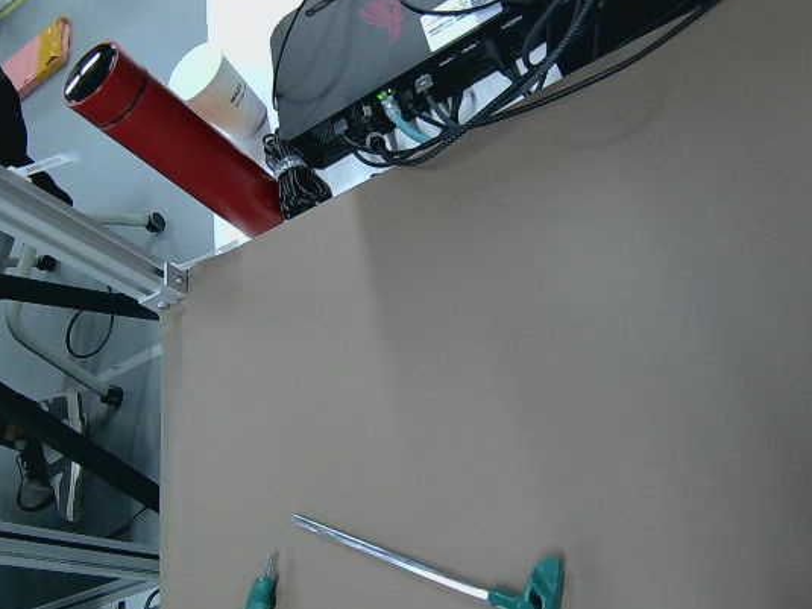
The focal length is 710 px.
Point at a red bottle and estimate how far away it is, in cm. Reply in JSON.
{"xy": [173, 137], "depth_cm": 61.5}
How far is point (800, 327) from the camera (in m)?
0.38
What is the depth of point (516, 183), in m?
0.51
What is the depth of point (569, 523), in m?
0.40
